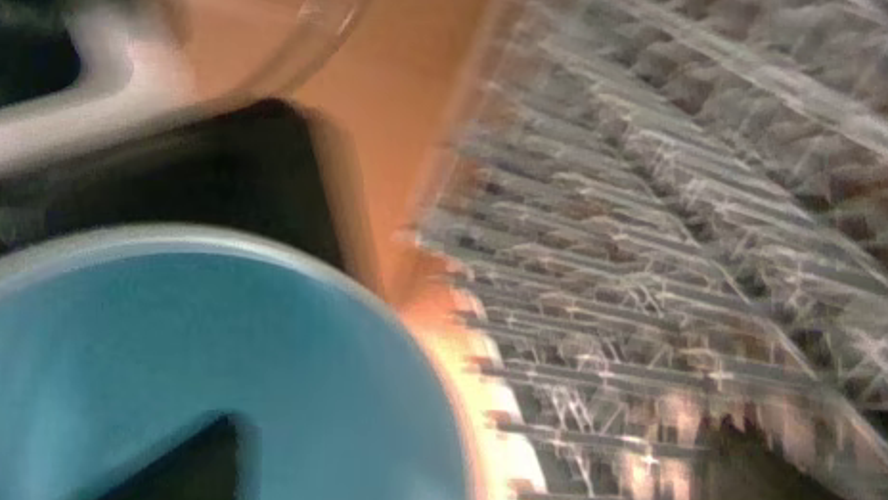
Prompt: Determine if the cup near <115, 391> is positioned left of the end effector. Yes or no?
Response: Yes.

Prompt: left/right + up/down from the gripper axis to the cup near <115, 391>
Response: It's 3.4 inches to the left and 1.2 inches down in the gripper's frame.

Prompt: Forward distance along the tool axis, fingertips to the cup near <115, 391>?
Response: 1.8 inches along the approach axis.

